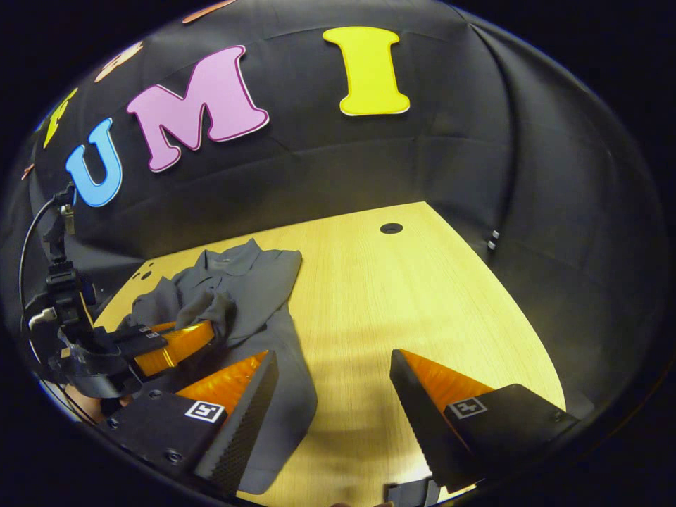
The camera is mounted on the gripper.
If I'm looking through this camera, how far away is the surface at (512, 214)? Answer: Around 474 mm
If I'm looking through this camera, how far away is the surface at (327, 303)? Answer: Around 353 mm
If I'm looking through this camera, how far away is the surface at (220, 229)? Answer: Around 615 mm
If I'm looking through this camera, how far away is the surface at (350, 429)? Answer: Around 172 mm
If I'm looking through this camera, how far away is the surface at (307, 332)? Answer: Around 306 mm
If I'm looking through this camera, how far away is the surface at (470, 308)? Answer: Around 284 mm
